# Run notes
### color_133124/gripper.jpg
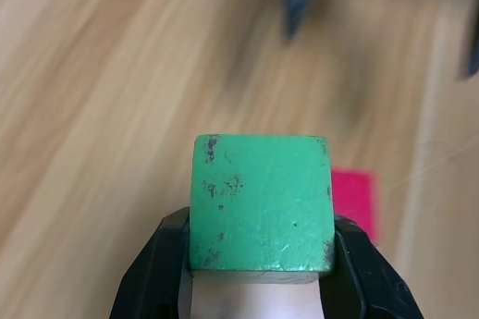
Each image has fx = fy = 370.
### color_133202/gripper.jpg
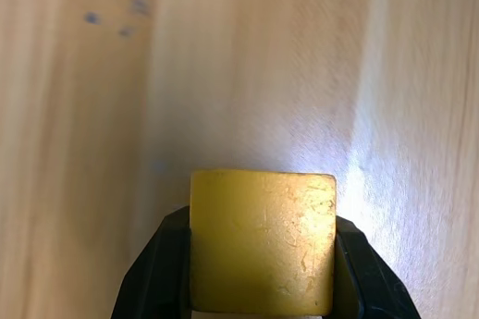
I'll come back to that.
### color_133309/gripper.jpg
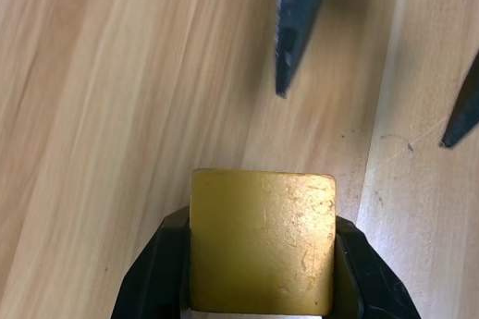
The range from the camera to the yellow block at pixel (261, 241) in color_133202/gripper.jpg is 3.7 inches.
